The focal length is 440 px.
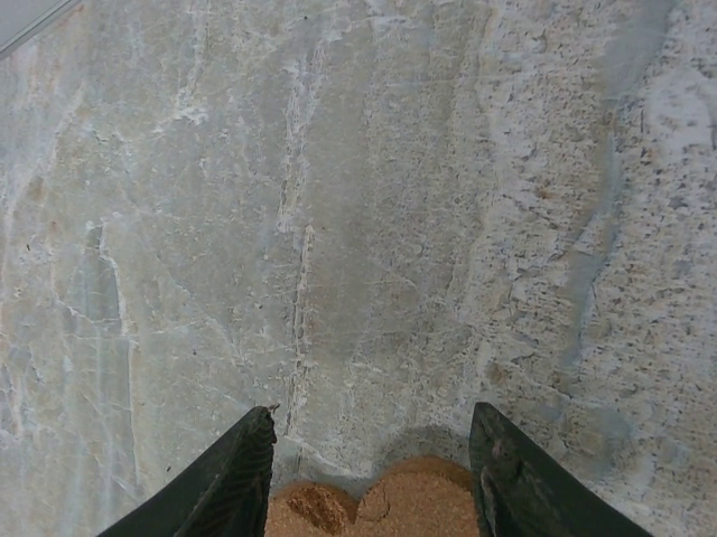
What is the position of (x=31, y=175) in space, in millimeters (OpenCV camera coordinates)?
(-113, -32, 148)

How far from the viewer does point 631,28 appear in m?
0.08

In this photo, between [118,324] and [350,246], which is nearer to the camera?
[350,246]

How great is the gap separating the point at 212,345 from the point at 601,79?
0.369 feet

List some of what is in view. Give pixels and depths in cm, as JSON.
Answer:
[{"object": "paw coaster", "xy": [381, 503], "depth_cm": 10.2}]

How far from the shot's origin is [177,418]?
130 mm

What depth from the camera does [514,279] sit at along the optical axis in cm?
9.2

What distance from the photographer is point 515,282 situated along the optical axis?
0.300 feet

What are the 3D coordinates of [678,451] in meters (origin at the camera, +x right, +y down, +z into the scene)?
(0.060, 0.035, 0.083)

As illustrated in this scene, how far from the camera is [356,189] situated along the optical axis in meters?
0.10

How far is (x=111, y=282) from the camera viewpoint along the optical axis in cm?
13.7

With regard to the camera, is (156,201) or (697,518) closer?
(697,518)

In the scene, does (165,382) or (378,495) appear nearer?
(378,495)

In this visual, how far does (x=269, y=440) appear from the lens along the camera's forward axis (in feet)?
0.30

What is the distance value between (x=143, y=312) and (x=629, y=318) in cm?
12.7

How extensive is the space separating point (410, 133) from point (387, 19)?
2.6cm

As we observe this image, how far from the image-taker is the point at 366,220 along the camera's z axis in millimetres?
103

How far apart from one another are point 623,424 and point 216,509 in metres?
0.08
